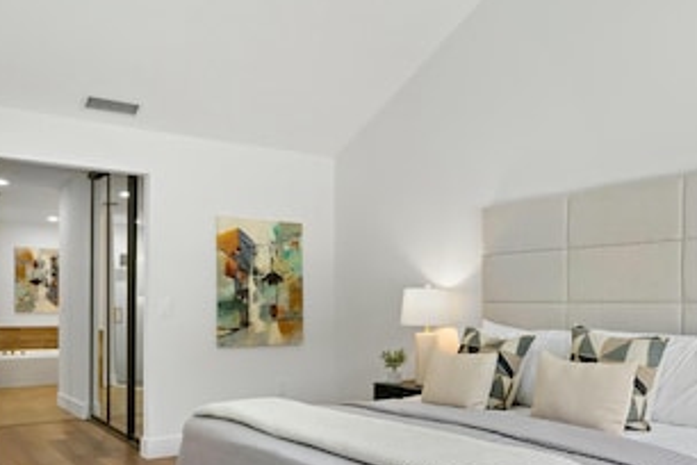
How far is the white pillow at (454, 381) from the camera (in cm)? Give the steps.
Edge pixels: (423, 382), (493, 382)
True size ≈ 34.9 cm
Apparent size = 493 - 423 = 70 px
Focal length ≈ 700 px
Distance = focal length · true size / apparent size = 700 · 34.9 / 70 = 349.0 cm
